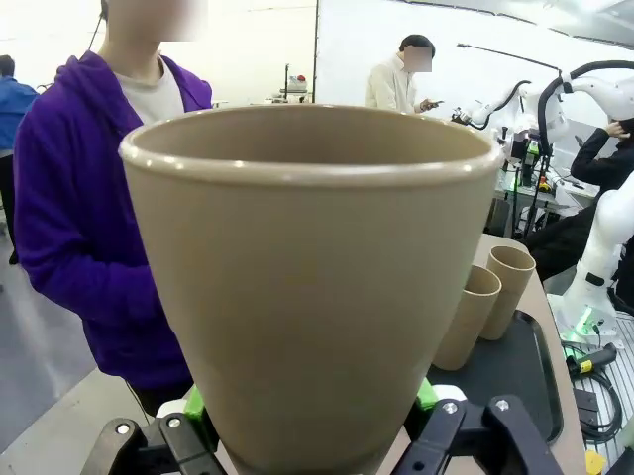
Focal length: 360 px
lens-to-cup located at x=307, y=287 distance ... 5.3 cm
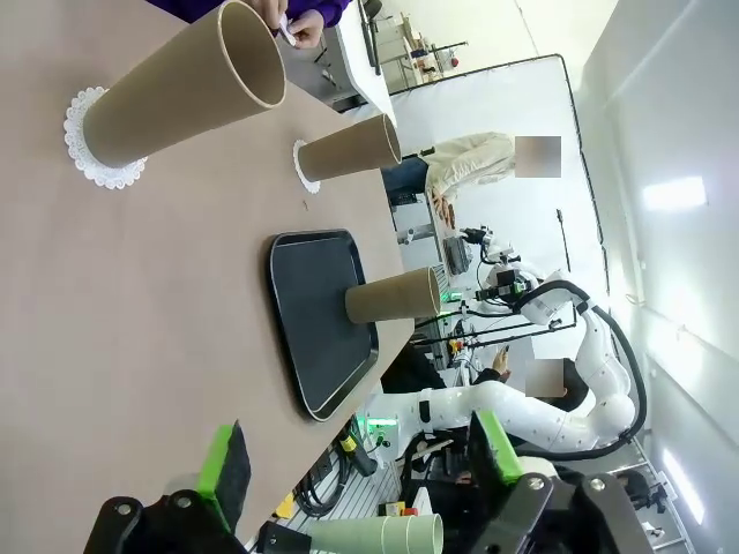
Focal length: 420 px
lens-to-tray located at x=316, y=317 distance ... 62.2 cm
